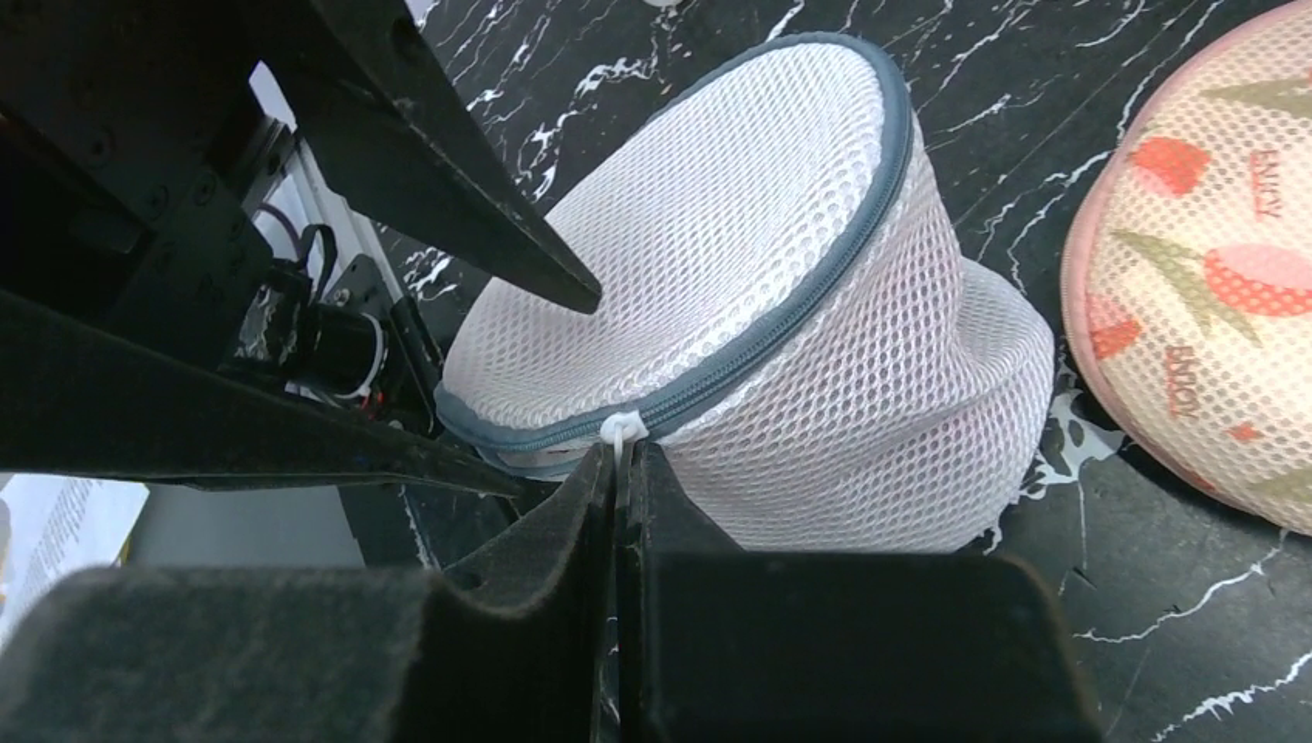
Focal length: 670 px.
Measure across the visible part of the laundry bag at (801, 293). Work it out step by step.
True size ~ 17.0 cm
Opposite edges: (550, 213), (1051, 373)
Apparent size = sqrt((1051 - 550)**2 + (373 - 213)**2) = 526 px
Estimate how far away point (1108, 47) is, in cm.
27.3
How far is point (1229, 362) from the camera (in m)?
0.188
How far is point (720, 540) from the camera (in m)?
0.090
